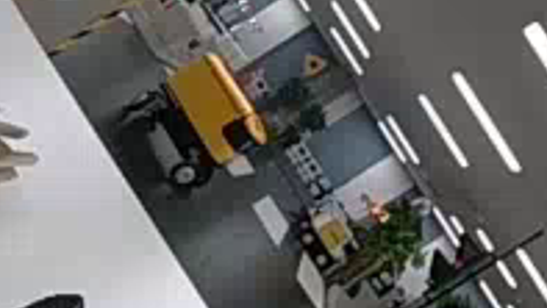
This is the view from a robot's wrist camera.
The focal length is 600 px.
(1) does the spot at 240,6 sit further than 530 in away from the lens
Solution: no
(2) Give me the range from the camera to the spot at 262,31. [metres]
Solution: It's 8.40 m away.
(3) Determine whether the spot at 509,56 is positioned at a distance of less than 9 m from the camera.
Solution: yes
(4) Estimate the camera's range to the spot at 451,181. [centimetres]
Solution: 876 cm, roughly.
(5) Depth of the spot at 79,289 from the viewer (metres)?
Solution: Depth: 0.48 m.
